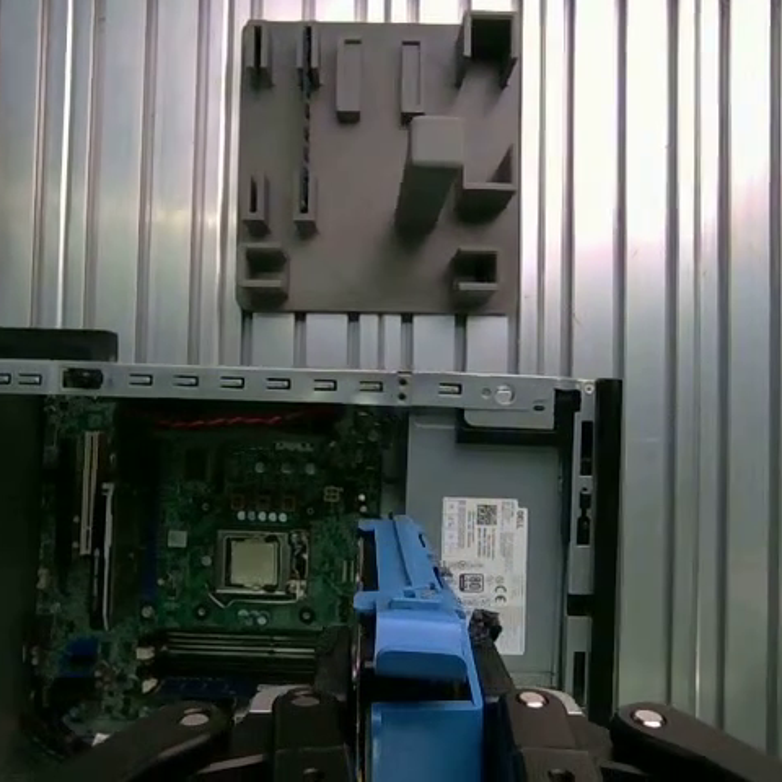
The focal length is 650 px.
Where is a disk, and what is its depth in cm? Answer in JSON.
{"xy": [408, 626], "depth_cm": 12.9}
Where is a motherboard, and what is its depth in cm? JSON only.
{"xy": [238, 556], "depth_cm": 45.4}
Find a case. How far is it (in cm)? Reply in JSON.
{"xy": [254, 386], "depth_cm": 30.7}
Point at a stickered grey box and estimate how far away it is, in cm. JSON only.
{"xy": [489, 540], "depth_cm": 32.0}
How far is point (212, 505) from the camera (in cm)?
45.8
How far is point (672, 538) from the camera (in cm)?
47.5
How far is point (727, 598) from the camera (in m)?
0.474
